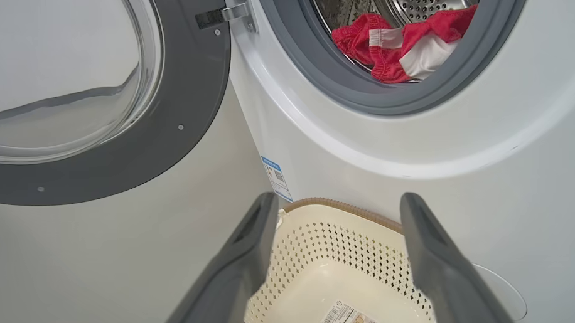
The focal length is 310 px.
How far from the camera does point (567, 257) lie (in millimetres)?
239

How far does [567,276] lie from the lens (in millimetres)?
249

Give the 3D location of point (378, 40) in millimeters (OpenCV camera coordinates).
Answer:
(119, -160, 385)

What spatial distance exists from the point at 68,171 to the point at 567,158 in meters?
0.553

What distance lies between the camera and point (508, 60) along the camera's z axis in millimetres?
211

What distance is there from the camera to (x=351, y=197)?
46.3 cm

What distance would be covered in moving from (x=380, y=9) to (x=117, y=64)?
17.29 inches

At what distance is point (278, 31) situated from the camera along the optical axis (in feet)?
1.333

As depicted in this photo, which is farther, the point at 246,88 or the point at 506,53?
the point at 246,88

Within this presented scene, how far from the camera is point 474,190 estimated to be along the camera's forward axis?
281 mm

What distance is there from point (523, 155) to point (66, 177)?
1.747 feet

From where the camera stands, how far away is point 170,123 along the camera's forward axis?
0.465 metres

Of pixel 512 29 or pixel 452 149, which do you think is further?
pixel 452 149

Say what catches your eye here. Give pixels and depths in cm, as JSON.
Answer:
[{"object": "washing machine door", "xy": [178, 115], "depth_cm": 46.2}]

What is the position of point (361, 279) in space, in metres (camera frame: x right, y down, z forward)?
(0.121, 0.192, 0.491)

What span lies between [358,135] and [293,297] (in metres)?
0.292

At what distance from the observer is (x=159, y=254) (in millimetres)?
664

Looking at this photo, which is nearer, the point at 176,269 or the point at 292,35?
the point at 292,35
